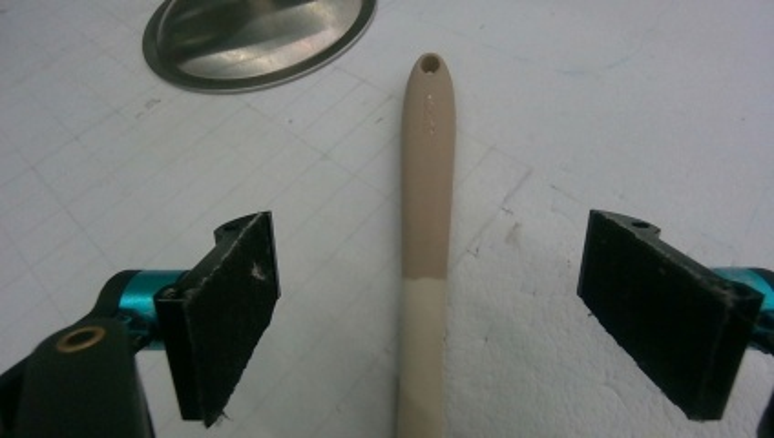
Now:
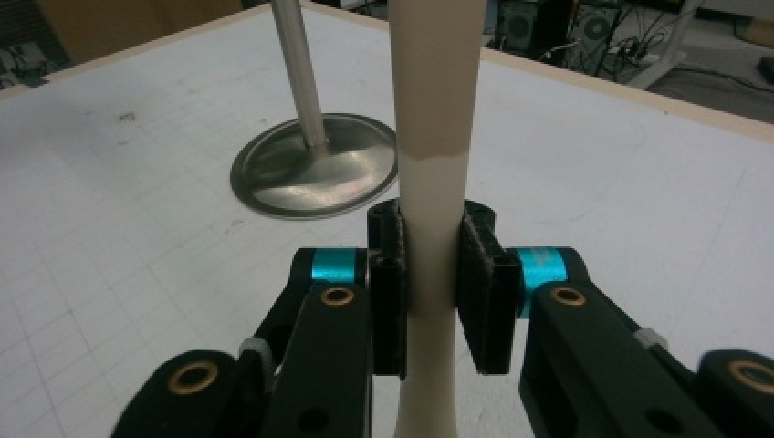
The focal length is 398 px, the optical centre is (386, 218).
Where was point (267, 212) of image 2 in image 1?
[192, 86]
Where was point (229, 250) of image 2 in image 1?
[141, 140]
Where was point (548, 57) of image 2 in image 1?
out of view
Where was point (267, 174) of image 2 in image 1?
[191, 40]
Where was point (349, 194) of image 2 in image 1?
[302, 53]
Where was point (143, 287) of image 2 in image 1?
[27, 195]
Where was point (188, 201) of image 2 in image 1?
[88, 80]
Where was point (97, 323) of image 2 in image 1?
out of view
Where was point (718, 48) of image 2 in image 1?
out of view
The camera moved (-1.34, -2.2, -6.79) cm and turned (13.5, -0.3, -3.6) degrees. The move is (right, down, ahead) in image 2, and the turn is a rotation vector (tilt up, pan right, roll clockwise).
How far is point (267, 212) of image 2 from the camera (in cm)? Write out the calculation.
In image 1: (192, 86)
Lens distortion: small
Corrected for the turn = (192, 86) rotated by (-13.5, 0.3, 3.6) degrees = (210, 173)
Disparity in x = 210 − 267 = -57 px
Pixels from centre = 210 − 386 = -176 px
Depth = (focal length × move right − pixels from centre × move ahead) ÷ disparity = (398 × (-1.34) − (-176) × (-6.79)) ÷ (-57) = (-533.32 − 1195.04) ÷ (-57) = -1728.36 ÷ (-57) = 30.3 cm
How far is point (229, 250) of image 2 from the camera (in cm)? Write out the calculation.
In image 1: (141, 140)
Lens distortion: small
Corrected for the turn = (141, 140) rotated by (-13.5, 0.3, 3.6) degrees = (152, 220)
Disparity in x = 152 − 229 = -77 px
Pixels from centre = 152 − 386 = -234 px
Depth = (focal length × move right − pixels from centre × move ahead) ÷ disparity = (398 × (-1.34) − (-234) × (-6.79)) ÷ (-77) = (-533.32 − 1588.86) ÷ (-77) = -2122.18 ÷ (-77) = 27.6 cm
